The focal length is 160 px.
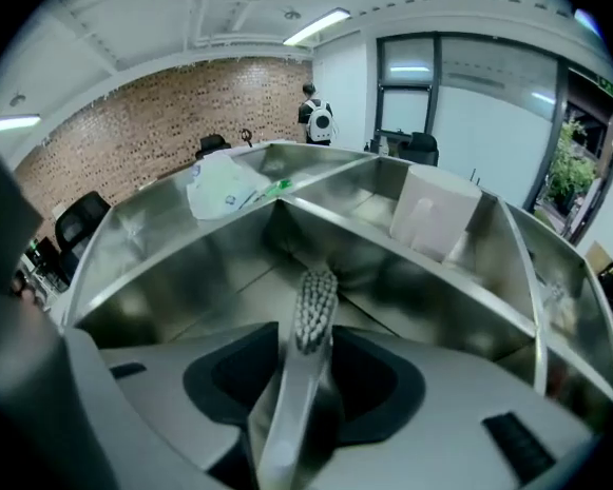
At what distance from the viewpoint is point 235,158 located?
0.390m

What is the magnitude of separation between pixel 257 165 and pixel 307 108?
214.6 centimetres

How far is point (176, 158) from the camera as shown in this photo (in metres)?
2.128

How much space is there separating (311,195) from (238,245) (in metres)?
0.092

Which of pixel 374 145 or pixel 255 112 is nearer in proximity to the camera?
pixel 374 145

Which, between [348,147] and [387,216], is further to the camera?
[348,147]

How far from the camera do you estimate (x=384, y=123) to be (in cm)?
212.5

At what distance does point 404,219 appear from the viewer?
0.151 m

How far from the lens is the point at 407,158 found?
1277 mm

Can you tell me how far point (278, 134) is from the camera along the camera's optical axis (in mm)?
2889

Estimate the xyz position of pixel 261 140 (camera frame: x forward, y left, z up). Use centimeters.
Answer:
(279.6, 90.8, 209.1)

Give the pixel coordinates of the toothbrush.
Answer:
(310, 301)

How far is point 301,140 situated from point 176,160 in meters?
2.574

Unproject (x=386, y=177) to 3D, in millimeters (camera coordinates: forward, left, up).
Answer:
(262, -147, 124)

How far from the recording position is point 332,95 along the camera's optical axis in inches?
86.34

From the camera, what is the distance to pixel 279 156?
43.7 cm

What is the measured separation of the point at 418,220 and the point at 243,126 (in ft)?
11.288

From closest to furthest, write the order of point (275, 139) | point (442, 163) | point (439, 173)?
point (439, 173) → point (442, 163) → point (275, 139)
